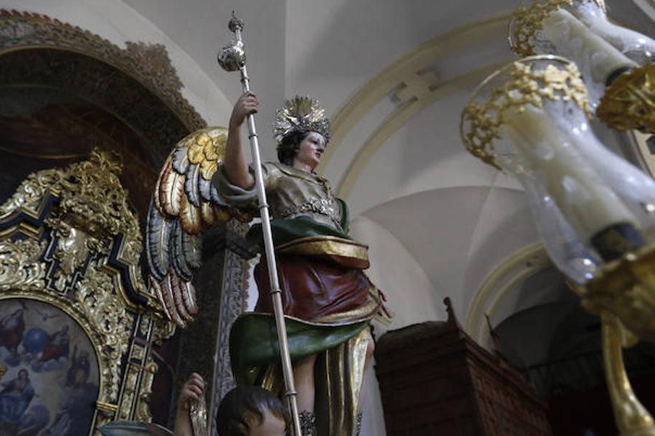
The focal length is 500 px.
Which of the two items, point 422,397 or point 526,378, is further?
point 526,378

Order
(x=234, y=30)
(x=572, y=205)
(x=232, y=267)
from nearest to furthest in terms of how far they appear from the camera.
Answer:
1. (x=572, y=205)
2. (x=234, y=30)
3. (x=232, y=267)

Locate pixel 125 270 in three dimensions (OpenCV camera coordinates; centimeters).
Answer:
(-144, 38, 341)

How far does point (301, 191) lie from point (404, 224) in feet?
17.3

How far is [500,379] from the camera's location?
569cm

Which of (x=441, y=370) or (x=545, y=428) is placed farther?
(x=545, y=428)

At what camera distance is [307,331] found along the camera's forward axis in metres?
1.40

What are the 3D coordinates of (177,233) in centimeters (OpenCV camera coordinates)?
(-50, 5, 162)

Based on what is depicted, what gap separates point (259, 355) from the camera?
1364 mm

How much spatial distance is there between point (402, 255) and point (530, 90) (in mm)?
6498

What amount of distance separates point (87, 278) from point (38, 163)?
2.85ft

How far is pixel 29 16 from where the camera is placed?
3255 millimetres

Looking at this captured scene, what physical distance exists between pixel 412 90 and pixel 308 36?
1144 millimetres

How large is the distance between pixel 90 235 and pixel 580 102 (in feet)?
10.8

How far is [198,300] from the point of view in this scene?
12.0ft

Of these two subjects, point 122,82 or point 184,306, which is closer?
point 184,306

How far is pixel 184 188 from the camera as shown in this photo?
1.65 meters

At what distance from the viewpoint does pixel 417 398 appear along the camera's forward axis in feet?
16.5

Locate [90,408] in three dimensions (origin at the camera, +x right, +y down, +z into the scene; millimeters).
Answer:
(-1435, 1151, 2916)

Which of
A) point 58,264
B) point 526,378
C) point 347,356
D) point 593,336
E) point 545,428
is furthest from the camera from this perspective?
point 593,336

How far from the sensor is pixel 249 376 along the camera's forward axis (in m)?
1.39

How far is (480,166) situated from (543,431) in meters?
3.53

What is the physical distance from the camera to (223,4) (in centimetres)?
436
